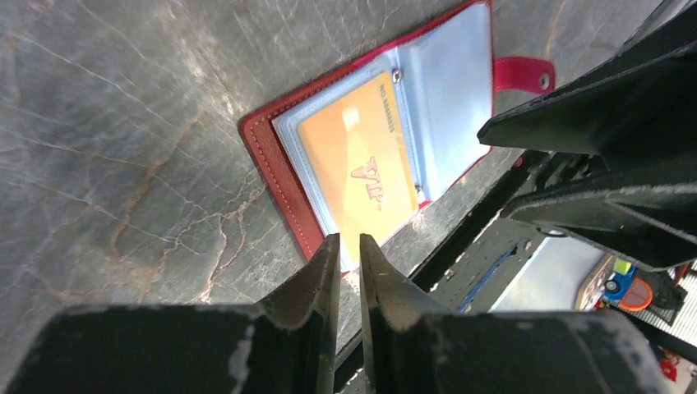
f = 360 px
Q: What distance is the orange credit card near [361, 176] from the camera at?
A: 17.5 centimeters.
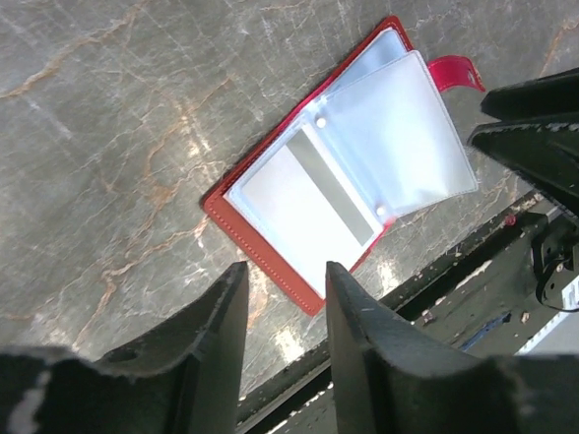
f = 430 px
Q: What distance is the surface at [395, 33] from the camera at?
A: 24.9 centimeters.
